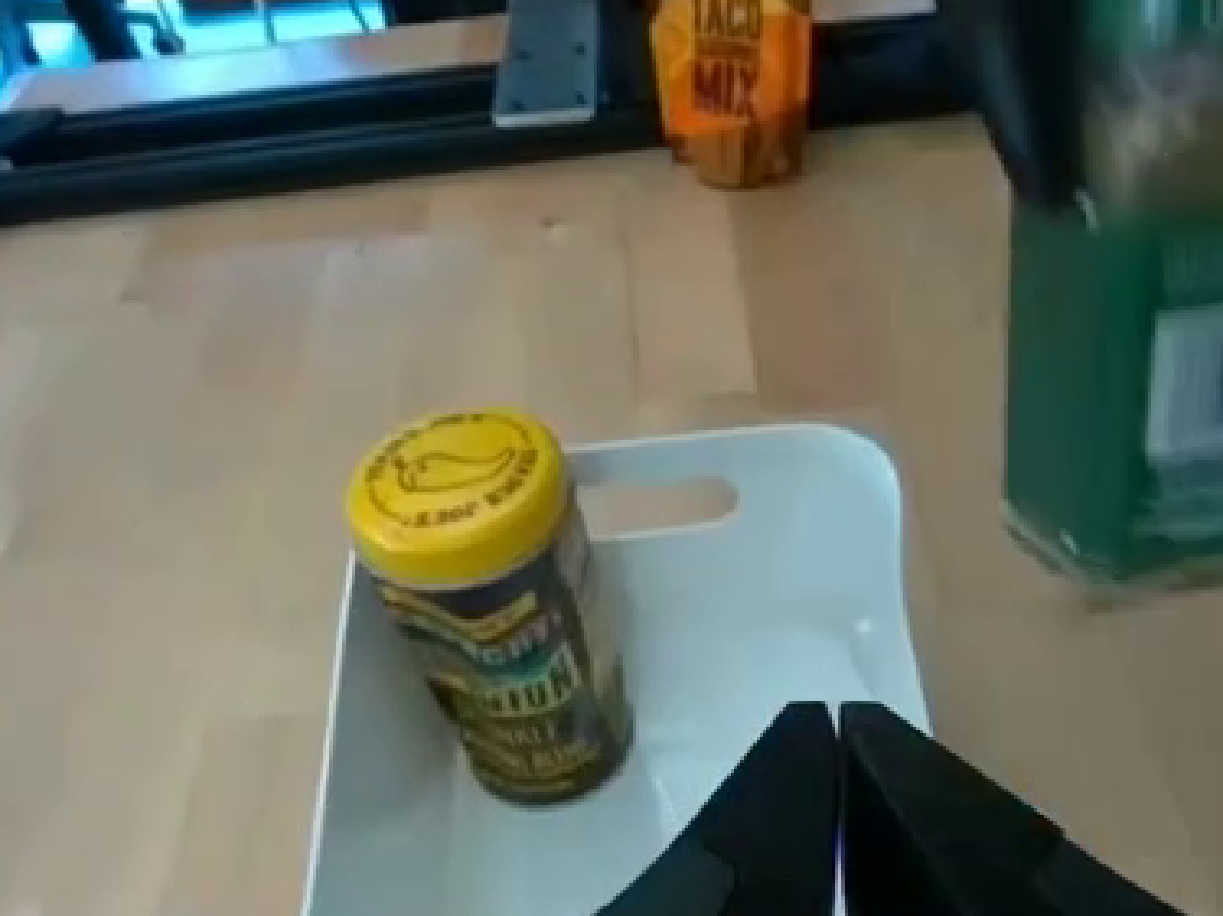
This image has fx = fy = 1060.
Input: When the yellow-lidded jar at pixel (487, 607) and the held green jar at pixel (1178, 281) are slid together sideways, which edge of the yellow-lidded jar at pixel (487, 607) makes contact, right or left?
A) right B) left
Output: A) right
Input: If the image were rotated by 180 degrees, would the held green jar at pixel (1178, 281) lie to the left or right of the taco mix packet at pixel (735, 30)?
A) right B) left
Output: B) left
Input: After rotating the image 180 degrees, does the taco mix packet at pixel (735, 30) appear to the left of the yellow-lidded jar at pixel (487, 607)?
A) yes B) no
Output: A) yes
